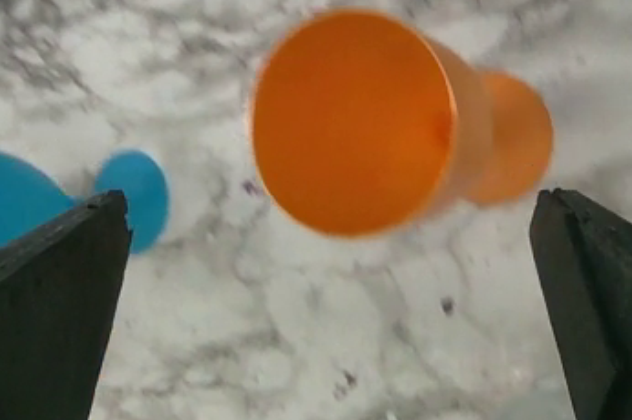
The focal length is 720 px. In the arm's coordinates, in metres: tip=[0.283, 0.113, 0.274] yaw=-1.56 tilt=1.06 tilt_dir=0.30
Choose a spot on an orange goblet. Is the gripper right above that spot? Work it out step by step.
Orange goblet: pixel (362, 126)
Spot straight below the gripper: (582, 201)
Gap right in the image ≈ -0.071 m
Gap up in the image ≈ 0.034 m
Image right, in the arm's axes = (cos(yaw), sin(yaw)) = (cos(-1.56), sin(-1.56)) = (0.011, -1.000)
Image up, in the arm's axes = (-sin(yaw), cos(yaw)) = (1.000, 0.011)
Move = gap right × image right + gap up × image up = -0.071 × (0.011, -1.000) + 0.034 × (1.000, 0.011) = (0.033, 0.071) m
New position = tip + move = (0.283, 0.113) + (0.033, 0.071) = (0.316, 0.184) m
Length of the move = √(0.033² + 0.071²) = 0.078 m
Lined up (within 0.02 m)? 0.078 ≥ 0.02, so no
